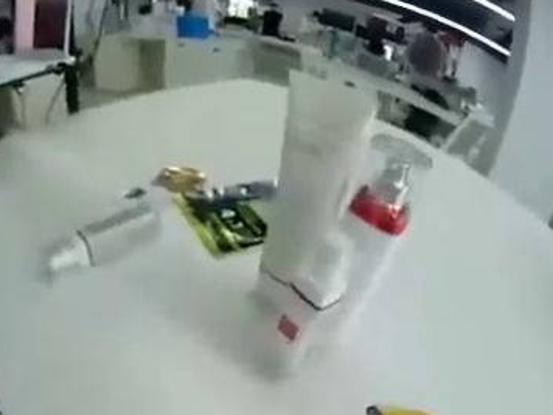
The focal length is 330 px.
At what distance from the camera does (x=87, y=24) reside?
0.579 metres

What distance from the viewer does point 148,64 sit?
3028 mm

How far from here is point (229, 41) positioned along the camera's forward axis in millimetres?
2789

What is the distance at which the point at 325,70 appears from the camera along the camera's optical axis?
2367mm

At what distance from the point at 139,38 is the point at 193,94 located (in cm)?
267.6

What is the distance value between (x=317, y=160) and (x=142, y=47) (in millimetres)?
3493

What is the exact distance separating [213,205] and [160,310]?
0.554 feet

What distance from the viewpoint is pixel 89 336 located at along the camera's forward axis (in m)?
0.206

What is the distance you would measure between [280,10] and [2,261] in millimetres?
5235

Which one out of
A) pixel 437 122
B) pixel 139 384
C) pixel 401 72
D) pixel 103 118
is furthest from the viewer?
pixel 401 72

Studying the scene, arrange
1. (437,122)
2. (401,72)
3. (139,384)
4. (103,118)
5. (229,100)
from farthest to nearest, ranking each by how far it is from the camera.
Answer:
(401,72) → (437,122) → (229,100) → (103,118) → (139,384)

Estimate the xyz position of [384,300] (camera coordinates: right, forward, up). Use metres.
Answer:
(0.117, 0.325, -0.090)

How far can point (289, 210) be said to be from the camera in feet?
0.778

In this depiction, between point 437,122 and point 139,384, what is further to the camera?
point 437,122

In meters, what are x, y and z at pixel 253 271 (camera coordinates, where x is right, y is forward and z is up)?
(-0.021, 0.315, -0.061)

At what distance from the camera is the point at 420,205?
559 millimetres

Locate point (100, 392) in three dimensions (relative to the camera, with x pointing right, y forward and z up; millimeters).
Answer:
(-114, 172, -124)

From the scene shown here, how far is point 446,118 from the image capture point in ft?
7.416

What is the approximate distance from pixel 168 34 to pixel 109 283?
10.505ft

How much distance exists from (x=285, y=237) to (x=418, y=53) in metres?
4.192

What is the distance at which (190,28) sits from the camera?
9.099 ft

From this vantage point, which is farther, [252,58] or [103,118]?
[252,58]

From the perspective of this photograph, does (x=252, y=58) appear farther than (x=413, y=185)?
Yes
